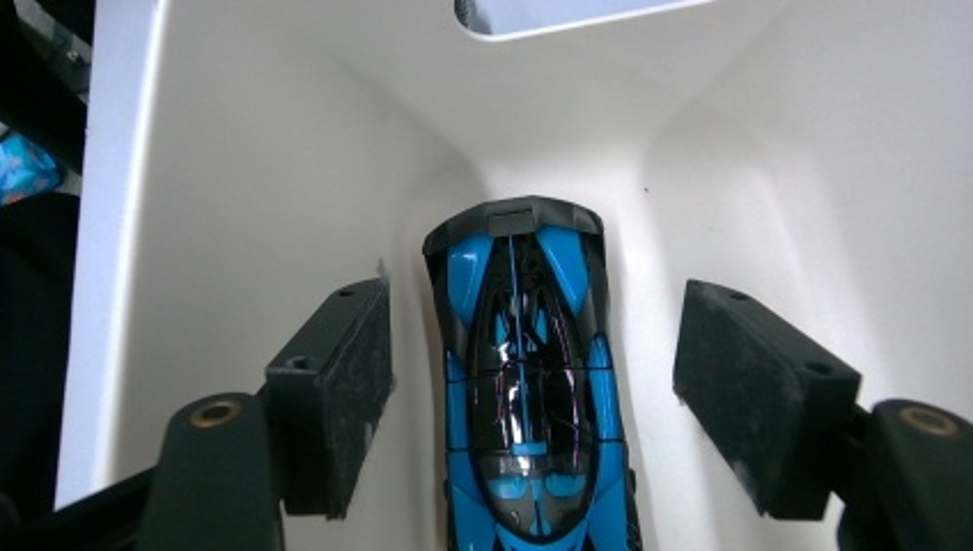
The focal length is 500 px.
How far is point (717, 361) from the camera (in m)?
0.09
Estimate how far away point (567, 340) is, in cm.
17.8
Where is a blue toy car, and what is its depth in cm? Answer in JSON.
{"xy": [538, 485], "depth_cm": 16.9}
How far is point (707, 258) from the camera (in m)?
0.21
